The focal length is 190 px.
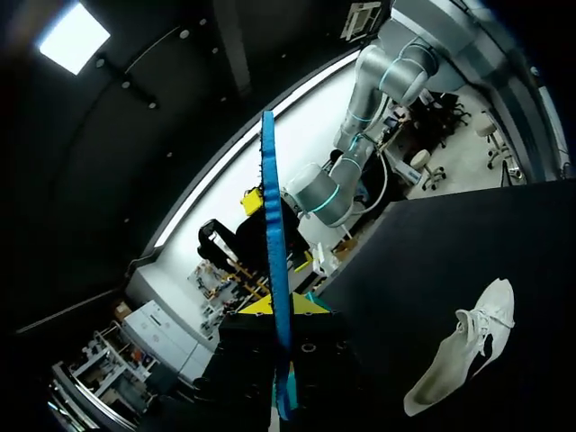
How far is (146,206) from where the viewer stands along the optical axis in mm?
2805

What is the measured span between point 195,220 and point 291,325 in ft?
11.90

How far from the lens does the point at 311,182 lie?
0.44 meters

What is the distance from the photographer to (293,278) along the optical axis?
10.735 feet

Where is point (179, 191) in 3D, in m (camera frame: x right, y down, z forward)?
(-1.832, -0.505, 2.878)

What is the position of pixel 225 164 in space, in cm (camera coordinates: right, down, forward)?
(-106.9, -99.3, 312.9)

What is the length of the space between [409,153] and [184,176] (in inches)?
155.71

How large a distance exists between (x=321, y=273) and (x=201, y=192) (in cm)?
235.2

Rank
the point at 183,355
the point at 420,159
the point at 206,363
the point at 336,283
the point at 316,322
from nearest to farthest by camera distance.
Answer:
the point at 316,322, the point at 336,283, the point at 420,159, the point at 183,355, the point at 206,363

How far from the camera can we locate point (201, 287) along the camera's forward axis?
3.23 meters

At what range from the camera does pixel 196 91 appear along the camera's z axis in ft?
6.76

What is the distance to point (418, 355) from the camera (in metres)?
0.26

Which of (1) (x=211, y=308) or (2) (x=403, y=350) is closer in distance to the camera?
(2) (x=403, y=350)

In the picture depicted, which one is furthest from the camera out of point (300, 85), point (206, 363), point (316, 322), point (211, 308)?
point (211, 308)

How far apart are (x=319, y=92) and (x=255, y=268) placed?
3615mm

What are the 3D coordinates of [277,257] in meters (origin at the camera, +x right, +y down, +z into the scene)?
(-0.004, 0.016, 0.078)

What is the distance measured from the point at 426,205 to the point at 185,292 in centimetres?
398.1

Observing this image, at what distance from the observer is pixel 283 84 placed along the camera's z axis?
2.87 m

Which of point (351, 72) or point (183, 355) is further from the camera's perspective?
point (351, 72)

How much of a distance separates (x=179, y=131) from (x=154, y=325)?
3.11m

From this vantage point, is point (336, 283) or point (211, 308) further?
point (211, 308)

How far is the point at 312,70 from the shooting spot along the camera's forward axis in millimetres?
2900

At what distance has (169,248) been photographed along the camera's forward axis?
329.1cm
